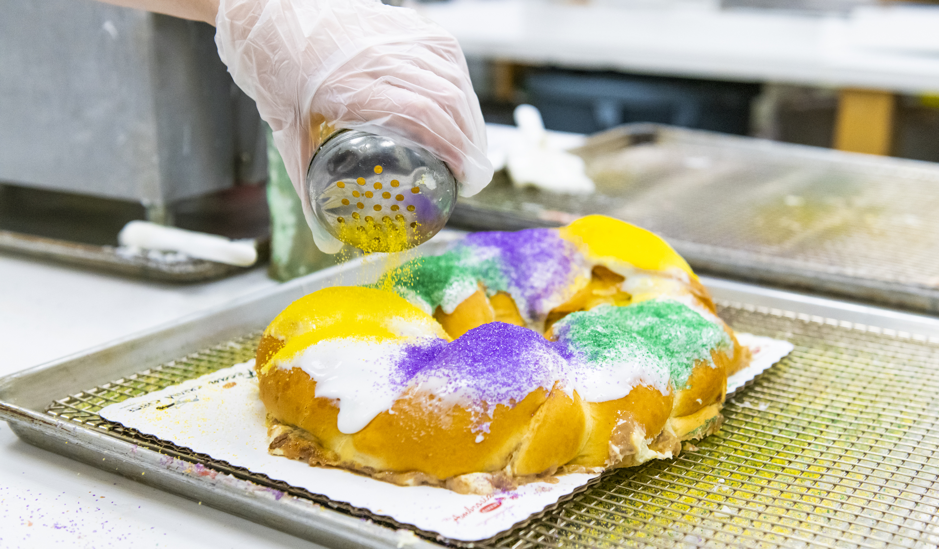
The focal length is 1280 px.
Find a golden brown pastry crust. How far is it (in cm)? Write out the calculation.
Location: (515, 427)
Edge pixels: (271, 434), (722, 397)
Apparent size = sqrt((722 - 271)^2 + (434 - 397)^2) = 453 px
True size: about 23.7 cm
Depth = focal length * true size / apparent size = 1280 * 23.7 / 453 = 67.0 cm
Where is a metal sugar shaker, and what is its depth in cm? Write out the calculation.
Location: (378, 192)
Edge pixels: (307, 173), (452, 210)
Apparent size = sqrt((452 - 307)^2 + (210 - 173)^2) = 150 px
True size: about 7.9 cm
Depth = focal length * true size / apparent size = 1280 * 7.9 / 150 = 67.4 cm
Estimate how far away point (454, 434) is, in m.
0.652
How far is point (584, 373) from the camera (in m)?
0.691
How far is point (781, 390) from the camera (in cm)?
78.8
